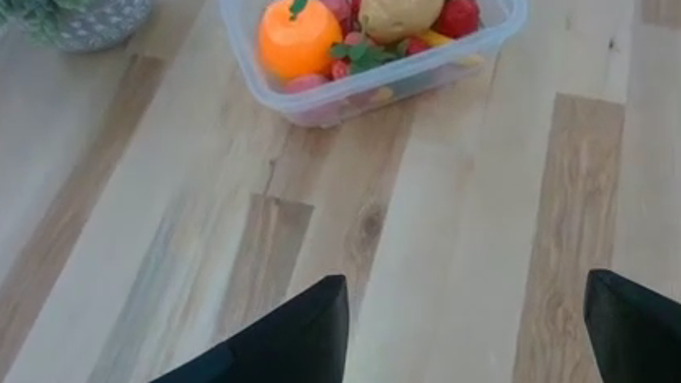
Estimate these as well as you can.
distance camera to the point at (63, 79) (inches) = 15.6
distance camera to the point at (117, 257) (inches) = 13.0
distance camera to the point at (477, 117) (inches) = 13.4
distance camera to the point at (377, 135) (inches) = 13.5
